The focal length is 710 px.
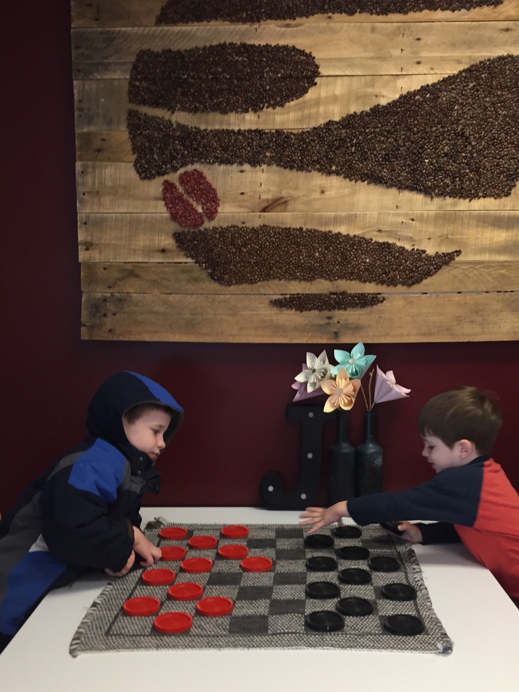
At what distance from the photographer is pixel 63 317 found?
185cm

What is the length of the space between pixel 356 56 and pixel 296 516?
1122mm

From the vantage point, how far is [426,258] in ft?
5.71

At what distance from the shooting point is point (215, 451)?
6.11 ft

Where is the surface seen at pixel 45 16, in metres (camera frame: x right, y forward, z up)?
(-0.54, 1.78, 0.83)

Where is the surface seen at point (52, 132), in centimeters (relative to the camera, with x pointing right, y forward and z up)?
(-53, 181, 54)

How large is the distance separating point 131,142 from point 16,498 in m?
0.97

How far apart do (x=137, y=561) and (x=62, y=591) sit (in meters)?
0.16

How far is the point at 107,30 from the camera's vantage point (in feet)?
5.73

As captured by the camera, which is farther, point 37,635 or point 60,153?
point 60,153

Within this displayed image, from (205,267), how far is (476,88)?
2.60ft

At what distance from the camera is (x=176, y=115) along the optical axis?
69.0 inches

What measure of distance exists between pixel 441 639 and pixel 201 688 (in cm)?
36

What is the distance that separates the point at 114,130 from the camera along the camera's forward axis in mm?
1765

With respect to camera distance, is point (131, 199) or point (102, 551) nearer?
point (102, 551)

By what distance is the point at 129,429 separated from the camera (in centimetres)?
142

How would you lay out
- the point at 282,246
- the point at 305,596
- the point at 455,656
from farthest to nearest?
the point at 282,246, the point at 305,596, the point at 455,656

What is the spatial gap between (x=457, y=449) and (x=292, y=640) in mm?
618

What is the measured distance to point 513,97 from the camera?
5.58 feet

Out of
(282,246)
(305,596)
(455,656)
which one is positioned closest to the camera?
(455,656)

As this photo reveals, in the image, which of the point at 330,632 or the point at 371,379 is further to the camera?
the point at 371,379

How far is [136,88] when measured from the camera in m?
1.75

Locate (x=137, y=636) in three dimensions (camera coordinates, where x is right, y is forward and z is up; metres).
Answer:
(-0.18, 1.04, -0.43)
